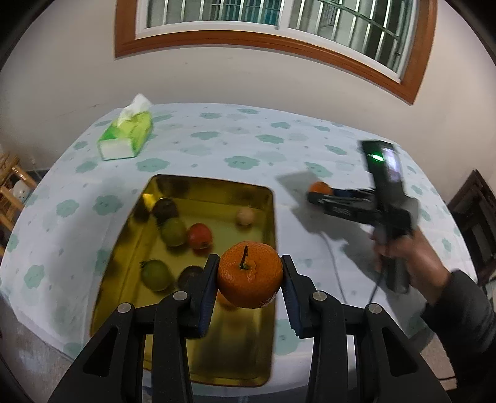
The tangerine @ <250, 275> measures 34 millimetres across.
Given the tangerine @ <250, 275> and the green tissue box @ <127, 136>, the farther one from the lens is the green tissue box.
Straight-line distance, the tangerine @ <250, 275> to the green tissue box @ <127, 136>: 375 millimetres.
